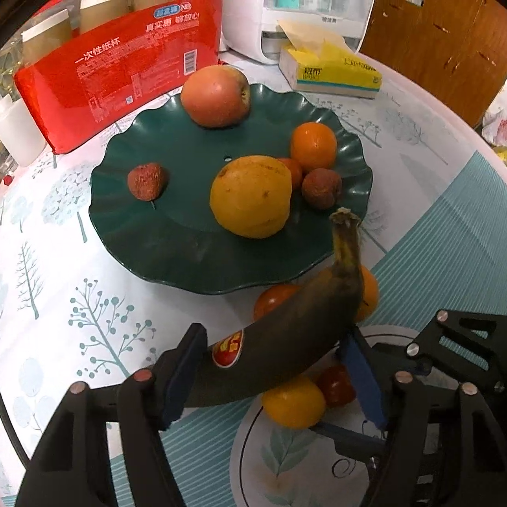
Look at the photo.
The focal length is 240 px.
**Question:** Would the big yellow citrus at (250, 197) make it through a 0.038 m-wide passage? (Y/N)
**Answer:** N

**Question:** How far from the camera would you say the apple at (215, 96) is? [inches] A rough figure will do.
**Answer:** 7 in

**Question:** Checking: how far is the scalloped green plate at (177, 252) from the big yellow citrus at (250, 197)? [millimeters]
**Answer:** 64 mm

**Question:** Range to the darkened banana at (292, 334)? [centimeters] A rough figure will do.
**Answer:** 10 cm

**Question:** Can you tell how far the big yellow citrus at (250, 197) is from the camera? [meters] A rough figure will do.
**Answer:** 0.13 m

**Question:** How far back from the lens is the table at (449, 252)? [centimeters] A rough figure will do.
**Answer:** 19 cm

